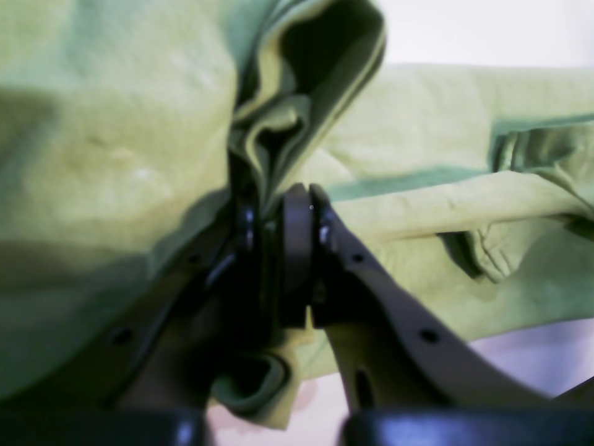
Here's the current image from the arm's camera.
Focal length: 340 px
distance camera the point at <455, 262>
Report lengths in cm. A rough figure will do. Write numbers in words.

seventeen centimetres

distance camera the point at <336, 49>
Report lengths in cm. A rough figure will do. Write numbers in words.

twelve centimetres

distance camera the point at <517, 166>
Report lengths in cm. A rough figure will do. Write numbers in words.

seventeen centimetres

distance camera the point at <355, 58>
Report lengths in cm. A rough figure will do. Write numbers in words.

twelve centimetres

distance camera the point at <409, 18>
Report lengths in cm. A rough figure will do. Write numbers in words.

sixteen centimetres

distance camera the point at <0, 373>
Report lengths in cm. A rough figure will do. Write numbers in words.

nine centimetres

Looking at this photo, what's the depth of the point at <464, 20>, in cm? A rough figure will do. Write numbers in words.

seventeen centimetres

Could you tell me how far apart the point at <336, 49> and the point at <409, 18> really are, in cm? A rough figure will do. Write numbers in words.

seven centimetres

